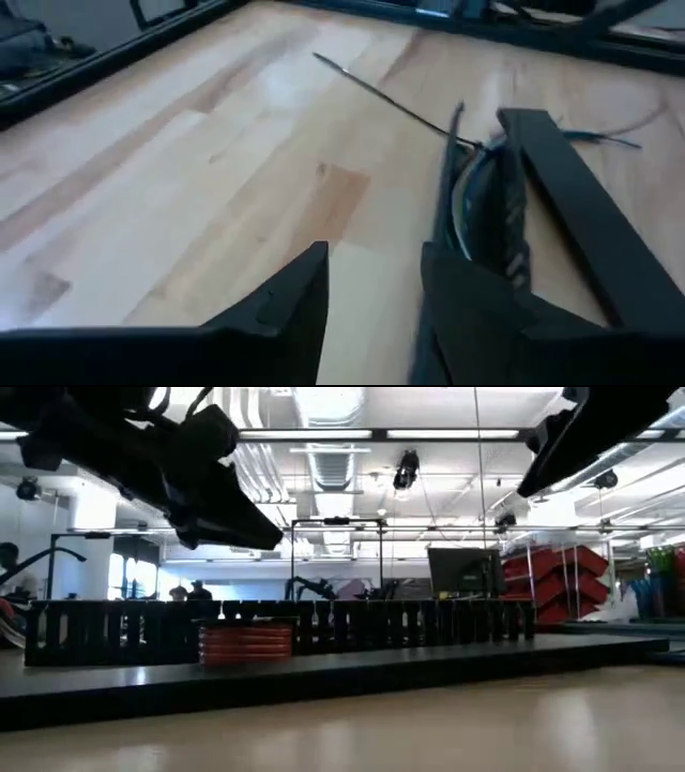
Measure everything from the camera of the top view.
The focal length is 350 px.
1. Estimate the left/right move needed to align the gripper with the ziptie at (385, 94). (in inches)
1.4 in to the right.
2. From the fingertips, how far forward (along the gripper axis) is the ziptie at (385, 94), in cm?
Roughly 31.2 cm ahead of the tips.
